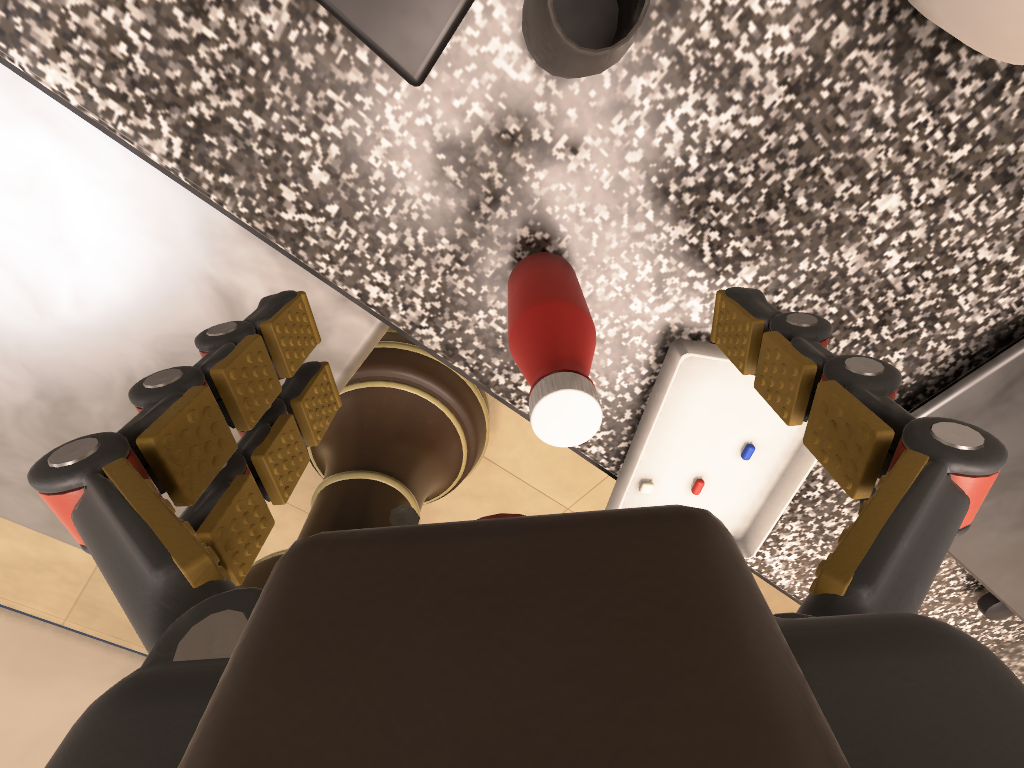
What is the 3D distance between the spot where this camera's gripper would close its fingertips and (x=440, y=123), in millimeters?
224

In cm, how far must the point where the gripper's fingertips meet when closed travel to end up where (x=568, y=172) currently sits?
21.8

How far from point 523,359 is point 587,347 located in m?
0.036

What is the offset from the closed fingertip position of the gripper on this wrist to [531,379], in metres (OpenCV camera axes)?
(0.009, 0.015, 0.091)

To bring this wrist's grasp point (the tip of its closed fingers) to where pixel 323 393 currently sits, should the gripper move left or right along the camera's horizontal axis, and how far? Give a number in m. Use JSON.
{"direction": "left", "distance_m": 0.065}

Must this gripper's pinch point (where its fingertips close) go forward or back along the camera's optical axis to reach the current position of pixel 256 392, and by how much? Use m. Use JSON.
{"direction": "back", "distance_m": 0.041}

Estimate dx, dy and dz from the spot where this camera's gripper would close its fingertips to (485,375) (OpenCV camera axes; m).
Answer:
(-0.024, 0.010, 0.257)

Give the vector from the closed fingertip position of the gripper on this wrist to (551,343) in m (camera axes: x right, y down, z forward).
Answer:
(0.019, -0.004, 0.091)

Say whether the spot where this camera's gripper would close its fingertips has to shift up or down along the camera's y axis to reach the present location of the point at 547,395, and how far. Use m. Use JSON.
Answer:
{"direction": "down", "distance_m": 0.023}

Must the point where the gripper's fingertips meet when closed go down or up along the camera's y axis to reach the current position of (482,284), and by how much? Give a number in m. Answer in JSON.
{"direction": "up", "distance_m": 0.060}

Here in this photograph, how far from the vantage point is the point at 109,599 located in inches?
78.23

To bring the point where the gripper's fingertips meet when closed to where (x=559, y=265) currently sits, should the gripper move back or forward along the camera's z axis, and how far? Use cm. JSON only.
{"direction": "forward", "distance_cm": 17.5}

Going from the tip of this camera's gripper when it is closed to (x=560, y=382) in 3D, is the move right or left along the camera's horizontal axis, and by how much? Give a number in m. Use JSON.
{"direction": "right", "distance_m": 0.021}

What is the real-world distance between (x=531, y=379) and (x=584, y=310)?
6.1 cm

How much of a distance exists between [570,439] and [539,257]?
0.553ft

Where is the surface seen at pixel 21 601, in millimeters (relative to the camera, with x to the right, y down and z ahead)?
(-1988, 882, 1988)

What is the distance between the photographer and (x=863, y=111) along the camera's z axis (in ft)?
1.058

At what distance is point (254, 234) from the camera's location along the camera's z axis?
394mm

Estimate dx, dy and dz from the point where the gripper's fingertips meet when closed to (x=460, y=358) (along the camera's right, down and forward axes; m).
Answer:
(-0.045, -0.004, 0.248)

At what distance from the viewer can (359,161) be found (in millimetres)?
335
